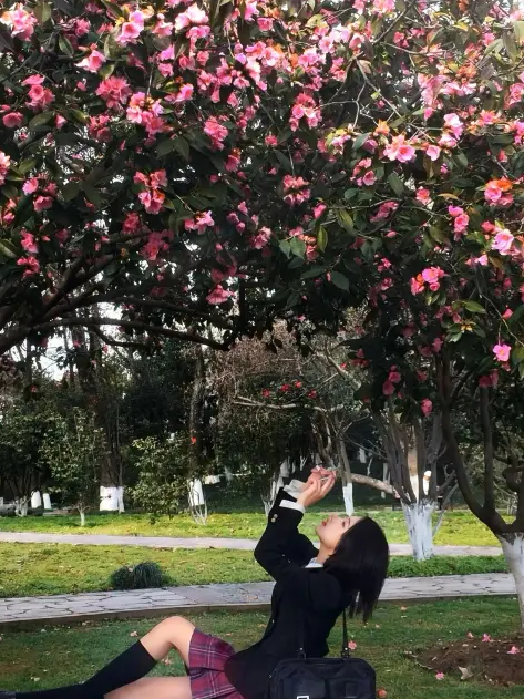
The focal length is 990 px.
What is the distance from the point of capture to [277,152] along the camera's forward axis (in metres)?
5.28

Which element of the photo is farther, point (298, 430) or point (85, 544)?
point (298, 430)

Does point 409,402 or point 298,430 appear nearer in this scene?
point 409,402

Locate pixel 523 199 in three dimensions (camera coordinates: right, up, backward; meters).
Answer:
(1.32, 0.76, -5.03)

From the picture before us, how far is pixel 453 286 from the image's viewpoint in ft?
18.7

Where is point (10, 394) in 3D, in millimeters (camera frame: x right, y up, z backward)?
(-6367, -1149, -25126)

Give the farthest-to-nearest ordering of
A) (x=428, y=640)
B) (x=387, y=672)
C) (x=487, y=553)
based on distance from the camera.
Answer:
(x=487, y=553)
(x=428, y=640)
(x=387, y=672)

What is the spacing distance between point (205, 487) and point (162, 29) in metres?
24.5

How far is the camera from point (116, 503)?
984 inches

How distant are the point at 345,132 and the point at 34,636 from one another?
18.0 ft

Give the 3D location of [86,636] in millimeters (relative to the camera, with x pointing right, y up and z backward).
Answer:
(-1480, -2422, -8486)

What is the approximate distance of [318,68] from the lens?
5.29 meters

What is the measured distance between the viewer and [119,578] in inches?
447

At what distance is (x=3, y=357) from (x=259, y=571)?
5.08 m

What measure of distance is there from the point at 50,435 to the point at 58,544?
7.52 metres

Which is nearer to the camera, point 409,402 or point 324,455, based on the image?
point 409,402

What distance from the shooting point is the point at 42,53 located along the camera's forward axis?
4.60m

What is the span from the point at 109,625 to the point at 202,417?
14279 millimetres

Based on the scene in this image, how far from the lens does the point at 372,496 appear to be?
1211 inches

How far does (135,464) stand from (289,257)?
1847 cm

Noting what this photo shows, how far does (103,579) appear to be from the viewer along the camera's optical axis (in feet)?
39.5

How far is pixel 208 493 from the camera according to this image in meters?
28.2

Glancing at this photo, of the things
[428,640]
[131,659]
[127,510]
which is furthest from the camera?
[127,510]
